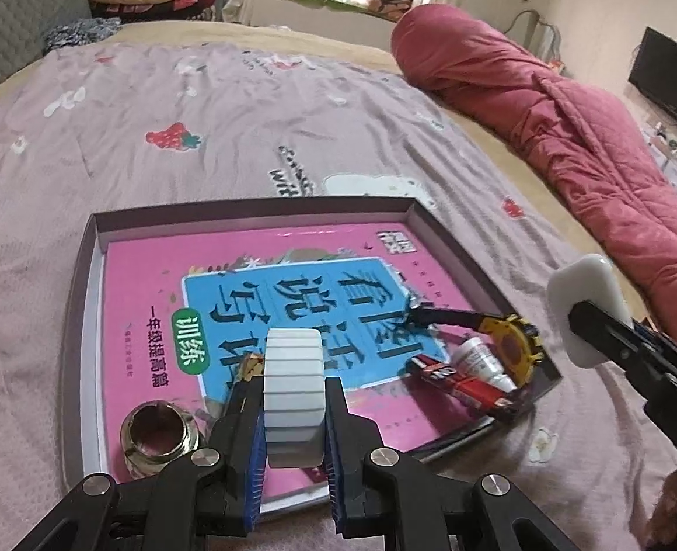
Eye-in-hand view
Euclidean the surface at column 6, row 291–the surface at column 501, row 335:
0.37 m
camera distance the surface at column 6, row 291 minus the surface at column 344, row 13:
-2.18 m
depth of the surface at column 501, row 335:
0.25 m
